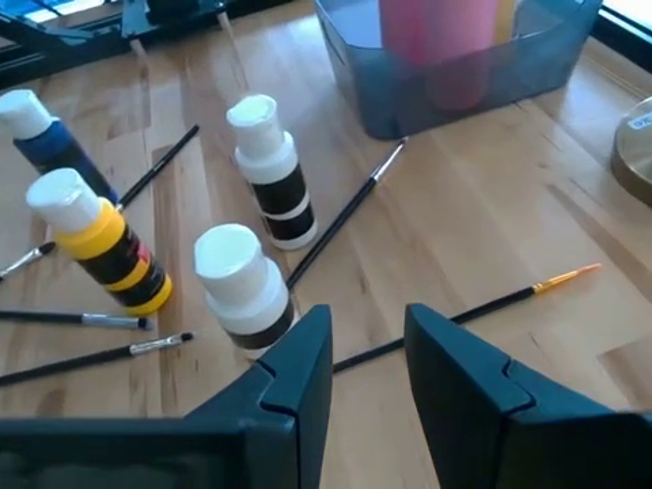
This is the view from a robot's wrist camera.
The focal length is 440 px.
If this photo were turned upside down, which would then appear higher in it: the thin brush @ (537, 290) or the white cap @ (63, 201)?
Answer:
the thin brush
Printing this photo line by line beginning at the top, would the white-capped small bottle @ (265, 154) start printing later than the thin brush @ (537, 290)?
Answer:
no
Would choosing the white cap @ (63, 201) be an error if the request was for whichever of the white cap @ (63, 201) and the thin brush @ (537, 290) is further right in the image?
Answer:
yes
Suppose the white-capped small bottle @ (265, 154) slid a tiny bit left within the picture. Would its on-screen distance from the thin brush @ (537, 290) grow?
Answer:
yes
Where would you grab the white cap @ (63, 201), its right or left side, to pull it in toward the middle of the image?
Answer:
right
